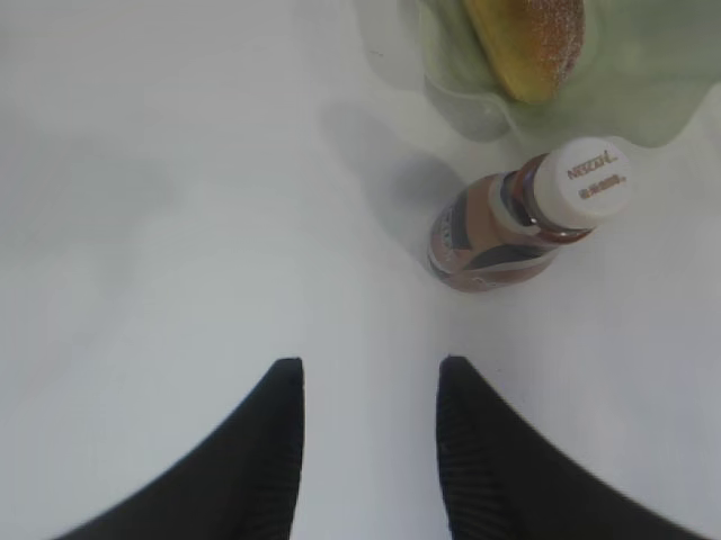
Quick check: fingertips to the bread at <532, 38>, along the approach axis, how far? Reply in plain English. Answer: Along the gripper's pointing direction, the bread at <532, 38> lies ahead of the fingertips by 24.7cm.
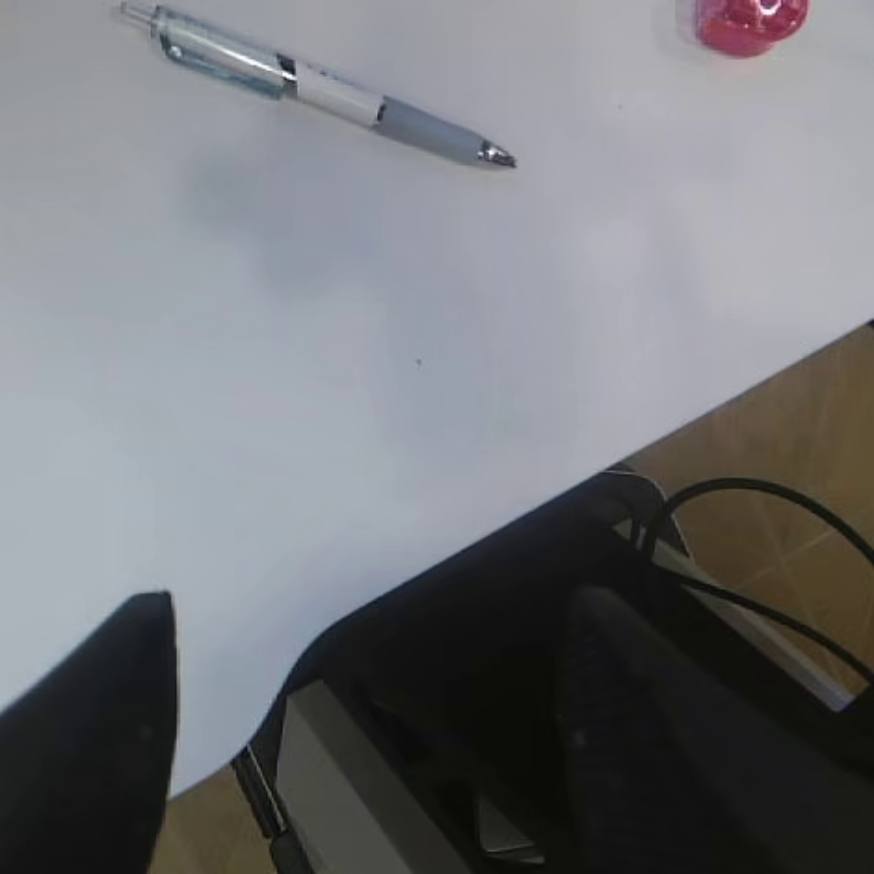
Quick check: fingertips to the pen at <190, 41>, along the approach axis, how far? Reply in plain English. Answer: Along the gripper's pointing direction, the pen at <190, 41> lies ahead of the fingertips by 24.3cm.
